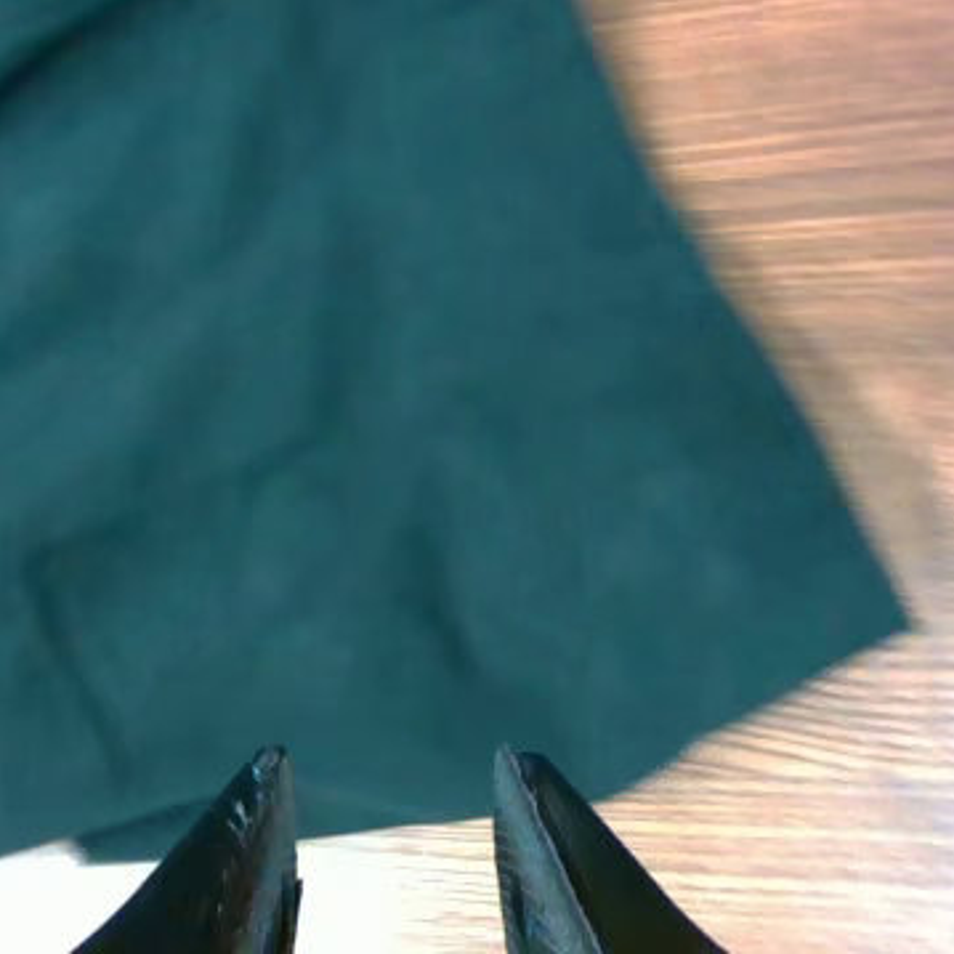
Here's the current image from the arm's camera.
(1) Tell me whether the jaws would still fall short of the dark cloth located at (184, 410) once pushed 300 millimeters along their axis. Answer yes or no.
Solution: no
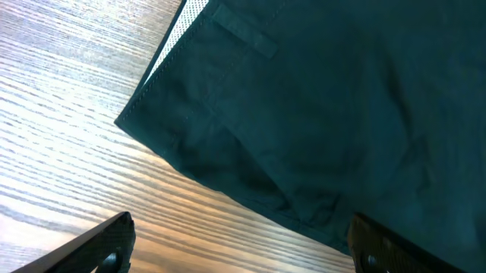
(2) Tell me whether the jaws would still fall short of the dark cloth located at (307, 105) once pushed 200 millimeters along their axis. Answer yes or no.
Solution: no
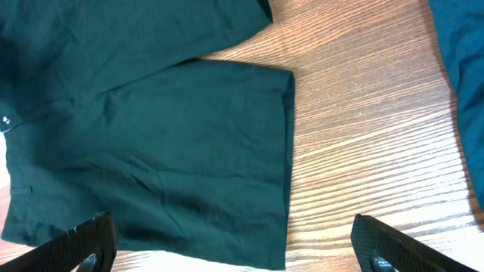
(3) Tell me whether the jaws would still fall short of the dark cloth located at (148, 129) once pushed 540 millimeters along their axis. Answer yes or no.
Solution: no
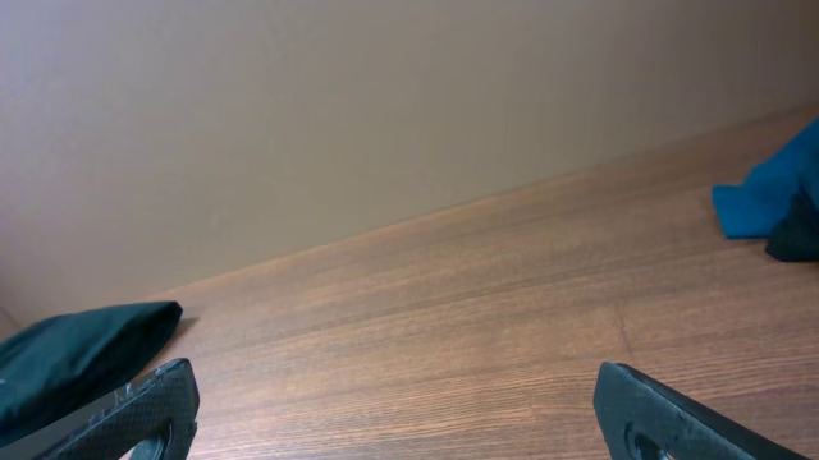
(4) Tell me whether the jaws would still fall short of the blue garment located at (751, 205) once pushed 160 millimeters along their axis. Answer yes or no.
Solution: yes
